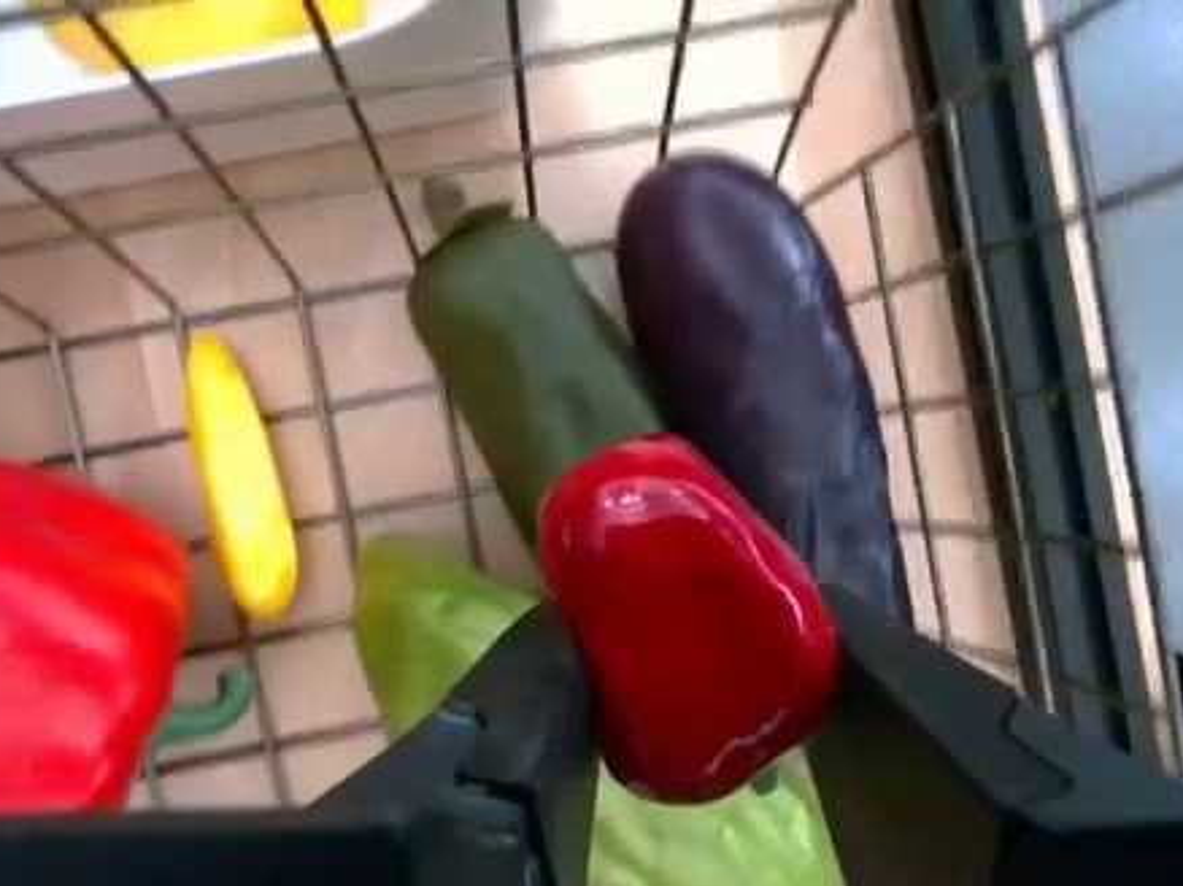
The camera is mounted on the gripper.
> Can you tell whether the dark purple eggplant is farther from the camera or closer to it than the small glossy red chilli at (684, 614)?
farther
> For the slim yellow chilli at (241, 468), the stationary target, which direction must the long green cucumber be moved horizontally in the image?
left
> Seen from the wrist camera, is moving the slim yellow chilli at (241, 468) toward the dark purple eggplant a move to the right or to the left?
right
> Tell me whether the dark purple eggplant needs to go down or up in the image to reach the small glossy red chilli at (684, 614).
down
